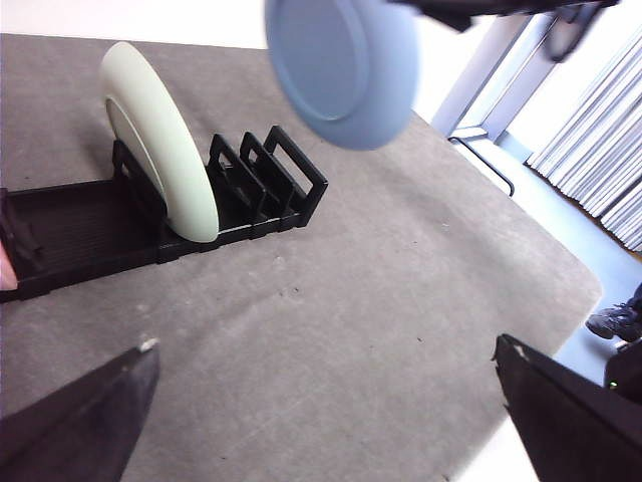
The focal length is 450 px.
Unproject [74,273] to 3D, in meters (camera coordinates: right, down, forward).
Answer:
(-0.230, 0.029, 0.415)

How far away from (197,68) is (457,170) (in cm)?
54.6

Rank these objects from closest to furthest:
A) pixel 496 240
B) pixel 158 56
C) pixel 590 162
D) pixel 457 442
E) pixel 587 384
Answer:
1. pixel 587 384
2. pixel 457 442
3. pixel 158 56
4. pixel 496 240
5. pixel 590 162

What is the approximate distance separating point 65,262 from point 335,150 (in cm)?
48.9

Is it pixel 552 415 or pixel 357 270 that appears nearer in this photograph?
pixel 552 415

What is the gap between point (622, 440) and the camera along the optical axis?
75 millimetres

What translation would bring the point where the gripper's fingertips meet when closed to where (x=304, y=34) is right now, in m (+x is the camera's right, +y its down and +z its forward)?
(-0.020, -0.191, 0.233)

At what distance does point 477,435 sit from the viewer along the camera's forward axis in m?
0.502

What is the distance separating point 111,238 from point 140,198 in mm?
51

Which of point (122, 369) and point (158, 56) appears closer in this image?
point (122, 369)

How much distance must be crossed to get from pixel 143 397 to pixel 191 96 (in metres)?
0.686

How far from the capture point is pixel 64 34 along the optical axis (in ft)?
2.255

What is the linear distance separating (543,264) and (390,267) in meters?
0.360

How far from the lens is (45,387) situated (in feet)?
1.165

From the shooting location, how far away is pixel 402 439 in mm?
457

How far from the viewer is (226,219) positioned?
55.1 cm

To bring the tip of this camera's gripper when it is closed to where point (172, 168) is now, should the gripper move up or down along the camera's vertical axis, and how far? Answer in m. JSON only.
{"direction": "up", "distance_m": 0.089}

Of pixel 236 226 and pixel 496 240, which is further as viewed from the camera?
pixel 496 240

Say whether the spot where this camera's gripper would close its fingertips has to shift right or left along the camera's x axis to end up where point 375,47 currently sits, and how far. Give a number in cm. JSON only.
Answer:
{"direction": "right", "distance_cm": 3.2}

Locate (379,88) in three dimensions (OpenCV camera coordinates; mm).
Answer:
(38, -114, 341)

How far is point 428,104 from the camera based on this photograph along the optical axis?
1.696 meters

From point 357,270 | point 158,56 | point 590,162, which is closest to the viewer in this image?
point 357,270

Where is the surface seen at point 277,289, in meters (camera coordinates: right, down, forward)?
(-0.059, 0.055, 0.521)

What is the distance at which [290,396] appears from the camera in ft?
1.423

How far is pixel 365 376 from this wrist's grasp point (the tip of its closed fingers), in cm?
38.6

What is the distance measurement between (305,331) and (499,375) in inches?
15.29

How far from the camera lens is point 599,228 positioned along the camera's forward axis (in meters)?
3.252
